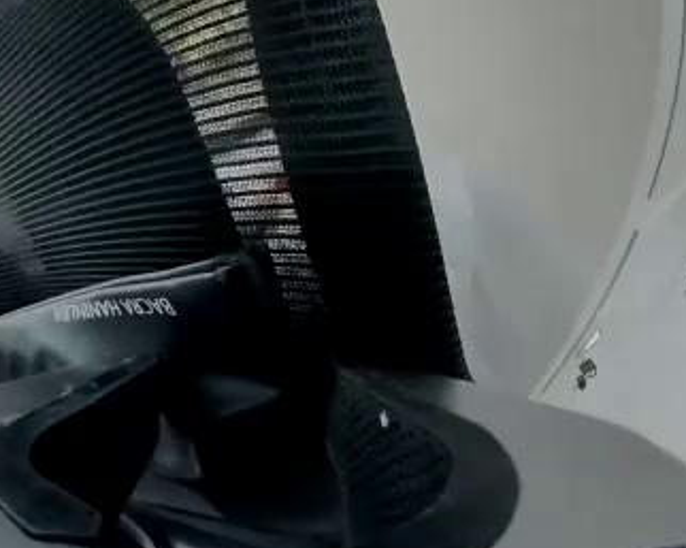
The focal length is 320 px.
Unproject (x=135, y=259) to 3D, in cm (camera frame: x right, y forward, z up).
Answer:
(-8.5, 11.5, 0.3)

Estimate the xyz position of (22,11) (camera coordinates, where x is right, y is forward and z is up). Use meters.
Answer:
(-0.135, 0.063, 0.114)

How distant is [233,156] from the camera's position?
10.2 centimetres

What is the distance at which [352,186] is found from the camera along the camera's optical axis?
0.336 ft

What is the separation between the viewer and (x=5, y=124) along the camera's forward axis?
0.09 meters

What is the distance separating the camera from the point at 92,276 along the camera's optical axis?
0.12 meters

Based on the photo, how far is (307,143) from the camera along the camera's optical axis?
102 millimetres

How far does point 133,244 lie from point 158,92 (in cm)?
6.4

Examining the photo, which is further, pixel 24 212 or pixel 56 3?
pixel 24 212

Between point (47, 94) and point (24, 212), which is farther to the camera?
point (24, 212)

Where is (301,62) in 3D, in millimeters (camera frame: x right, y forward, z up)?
(-10, 95, 71)

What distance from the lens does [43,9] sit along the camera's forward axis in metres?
0.07

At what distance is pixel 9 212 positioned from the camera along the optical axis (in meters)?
0.11

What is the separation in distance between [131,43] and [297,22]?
6.3 centimetres

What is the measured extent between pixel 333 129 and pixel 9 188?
16.9 centimetres

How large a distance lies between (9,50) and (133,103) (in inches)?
3.42

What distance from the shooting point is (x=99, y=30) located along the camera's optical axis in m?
0.07

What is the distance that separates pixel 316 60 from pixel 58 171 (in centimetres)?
12.3

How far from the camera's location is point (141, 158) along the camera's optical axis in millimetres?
96

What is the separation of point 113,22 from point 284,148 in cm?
8.3
